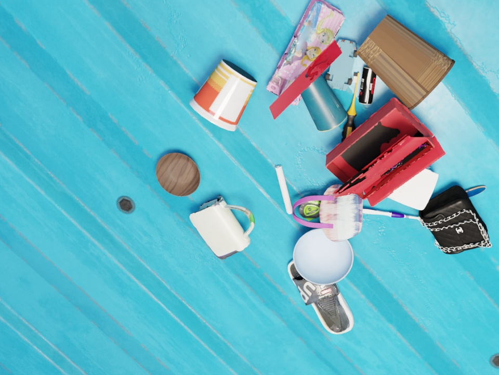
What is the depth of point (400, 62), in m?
0.934
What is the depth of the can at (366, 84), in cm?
107.3
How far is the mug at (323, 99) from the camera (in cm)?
106.6
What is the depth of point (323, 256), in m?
1.188
